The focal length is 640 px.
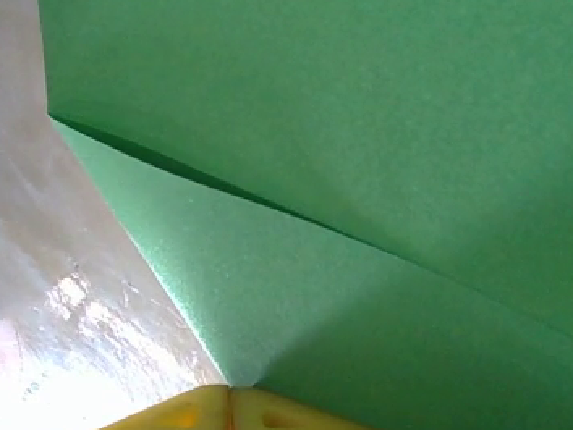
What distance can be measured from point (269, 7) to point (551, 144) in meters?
0.029

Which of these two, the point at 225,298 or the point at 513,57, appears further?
the point at 225,298

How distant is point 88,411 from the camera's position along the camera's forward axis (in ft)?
0.444

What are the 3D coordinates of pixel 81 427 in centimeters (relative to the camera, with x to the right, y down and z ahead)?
(-4.6, 4.7, 14.1)

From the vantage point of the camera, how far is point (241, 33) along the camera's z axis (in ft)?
0.213

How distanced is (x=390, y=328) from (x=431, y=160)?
2.0 cm

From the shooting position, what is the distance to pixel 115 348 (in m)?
0.115

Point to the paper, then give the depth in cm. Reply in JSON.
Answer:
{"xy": [410, 25], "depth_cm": 5.2}

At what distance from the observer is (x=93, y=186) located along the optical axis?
3.91 inches

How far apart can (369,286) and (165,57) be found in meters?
0.036

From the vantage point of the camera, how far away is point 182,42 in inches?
2.82

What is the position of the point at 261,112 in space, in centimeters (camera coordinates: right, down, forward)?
(-0.3, -1.1, 6.7)

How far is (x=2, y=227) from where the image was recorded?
0.427 ft

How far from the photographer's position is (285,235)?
72 millimetres

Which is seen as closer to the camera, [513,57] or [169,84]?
[513,57]

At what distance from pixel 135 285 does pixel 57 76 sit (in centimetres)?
3.5

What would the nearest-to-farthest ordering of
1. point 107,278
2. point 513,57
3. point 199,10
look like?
1. point 513,57
2. point 199,10
3. point 107,278

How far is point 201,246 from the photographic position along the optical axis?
84 mm
